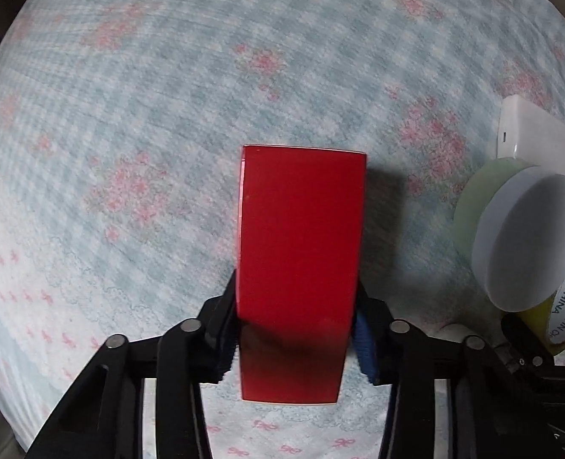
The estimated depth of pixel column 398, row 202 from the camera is 11.2 centimeters.
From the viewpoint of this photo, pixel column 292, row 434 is 13.5 centimeters away.
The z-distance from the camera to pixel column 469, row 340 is 6.6 centimeters.
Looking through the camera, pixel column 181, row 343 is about 7.1 centimeters away.
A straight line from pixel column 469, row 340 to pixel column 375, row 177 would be 8.0 centimeters long.
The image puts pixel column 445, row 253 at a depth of 11.3 centimeters.
